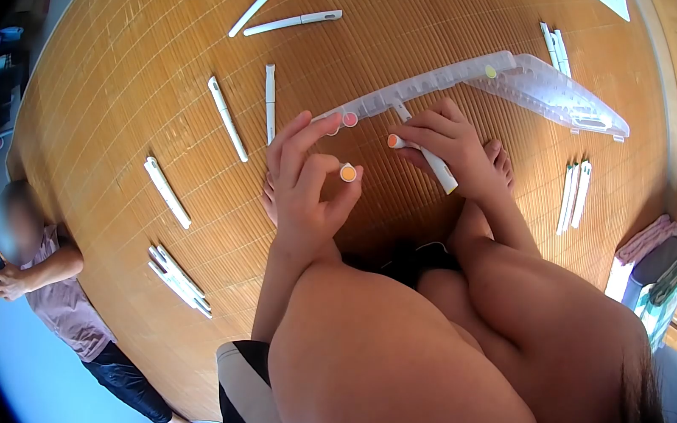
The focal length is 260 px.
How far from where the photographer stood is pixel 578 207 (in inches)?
13.50

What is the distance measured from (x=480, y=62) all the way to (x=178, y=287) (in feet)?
1.950

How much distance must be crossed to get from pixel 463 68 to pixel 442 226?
0.266m

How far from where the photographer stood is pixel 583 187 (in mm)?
324

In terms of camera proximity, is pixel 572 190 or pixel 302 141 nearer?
pixel 302 141

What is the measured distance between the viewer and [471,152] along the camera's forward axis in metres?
0.192

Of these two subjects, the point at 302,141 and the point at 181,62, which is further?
the point at 181,62

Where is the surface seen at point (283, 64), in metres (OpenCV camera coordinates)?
(-0.075, -0.194, 0.298)

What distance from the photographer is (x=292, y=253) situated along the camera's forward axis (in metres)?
0.221

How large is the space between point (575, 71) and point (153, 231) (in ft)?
2.744

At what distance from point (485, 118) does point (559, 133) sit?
0.161m

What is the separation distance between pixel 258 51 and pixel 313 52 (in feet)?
0.252

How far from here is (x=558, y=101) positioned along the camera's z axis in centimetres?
22.2

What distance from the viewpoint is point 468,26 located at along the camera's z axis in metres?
0.262

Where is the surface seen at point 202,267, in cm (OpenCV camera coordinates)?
(-25.2, 10.3, 42.3)

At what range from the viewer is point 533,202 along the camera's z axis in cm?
35.3

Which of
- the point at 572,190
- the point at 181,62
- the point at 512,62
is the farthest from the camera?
the point at 572,190

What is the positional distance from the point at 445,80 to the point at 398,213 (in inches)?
9.06

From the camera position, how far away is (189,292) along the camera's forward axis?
446 mm

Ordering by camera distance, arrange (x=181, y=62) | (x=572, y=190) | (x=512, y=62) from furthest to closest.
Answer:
(x=572, y=190) → (x=181, y=62) → (x=512, y=62)

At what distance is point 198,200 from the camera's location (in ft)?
1.219

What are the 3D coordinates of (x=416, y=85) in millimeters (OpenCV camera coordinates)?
(58, -95, 172)
